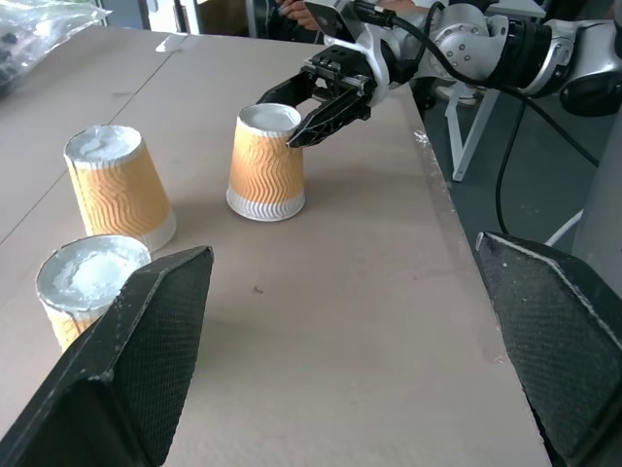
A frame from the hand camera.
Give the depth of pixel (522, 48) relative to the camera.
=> 323 millimetres.
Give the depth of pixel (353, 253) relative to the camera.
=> 318 millimetres.
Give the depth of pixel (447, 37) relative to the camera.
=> 323 millimetres.
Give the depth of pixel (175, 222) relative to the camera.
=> 332 millimetres.
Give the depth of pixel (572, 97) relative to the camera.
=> 325 millimetres.
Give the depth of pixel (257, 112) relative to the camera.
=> 317 millimetres.
